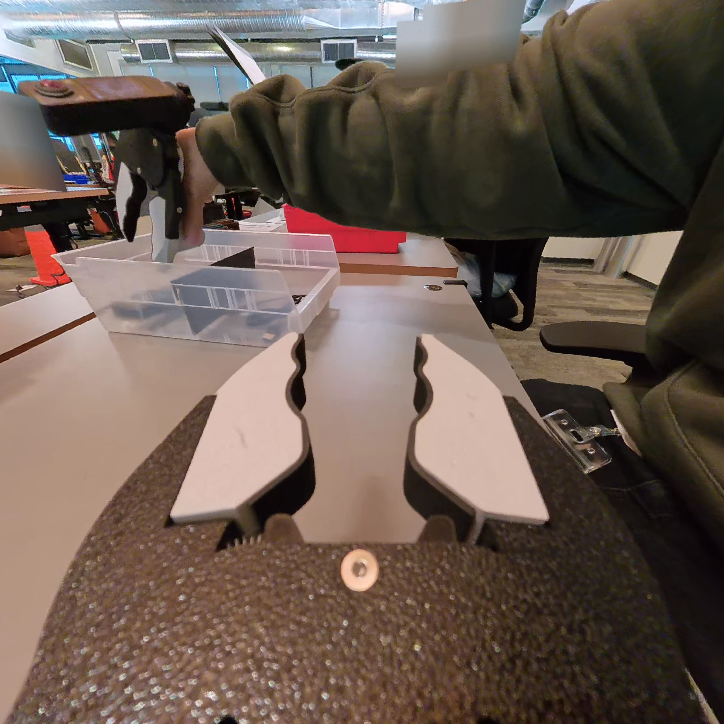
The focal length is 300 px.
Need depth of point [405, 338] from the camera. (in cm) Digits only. 41.3
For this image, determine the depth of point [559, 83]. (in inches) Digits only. 9.7
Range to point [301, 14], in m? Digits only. 4.529
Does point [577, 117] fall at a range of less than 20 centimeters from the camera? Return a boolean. false
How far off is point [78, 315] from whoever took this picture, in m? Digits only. 0.453
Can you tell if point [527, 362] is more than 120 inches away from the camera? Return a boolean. false
